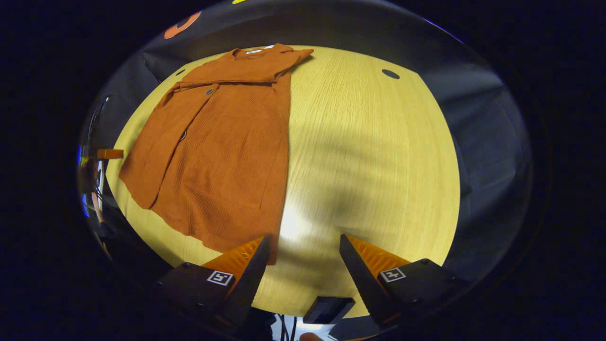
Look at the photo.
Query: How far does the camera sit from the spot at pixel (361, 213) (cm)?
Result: Estimated at 17.4 cm.
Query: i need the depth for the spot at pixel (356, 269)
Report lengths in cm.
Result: It's about 9.1 cm away.
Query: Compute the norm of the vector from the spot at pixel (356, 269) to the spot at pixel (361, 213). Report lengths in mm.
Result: 93 mm
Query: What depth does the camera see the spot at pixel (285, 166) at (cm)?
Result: Looks like 19.2 cm.
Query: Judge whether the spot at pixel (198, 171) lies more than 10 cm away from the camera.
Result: Yep.
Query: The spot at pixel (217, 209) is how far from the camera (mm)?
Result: Around 168 mm.
